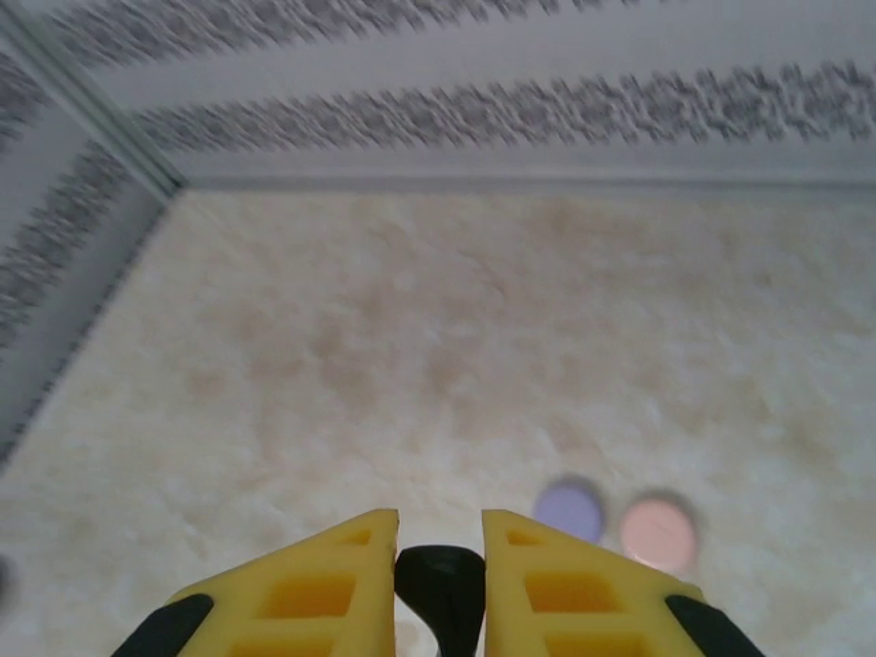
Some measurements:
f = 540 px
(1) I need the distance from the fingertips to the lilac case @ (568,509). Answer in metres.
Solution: 0.315 metres
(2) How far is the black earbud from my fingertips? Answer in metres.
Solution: 0.008 metres
